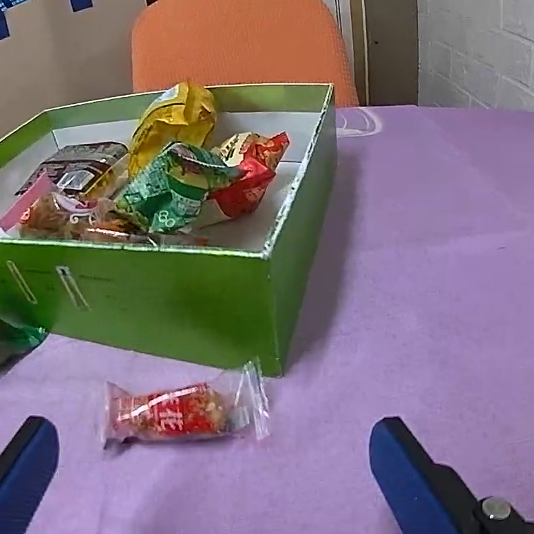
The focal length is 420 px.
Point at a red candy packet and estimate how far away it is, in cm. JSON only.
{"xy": [228, 403], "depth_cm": 17.7}
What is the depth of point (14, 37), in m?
0.642
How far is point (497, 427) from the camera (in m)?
0.142
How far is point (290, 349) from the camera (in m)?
0.195
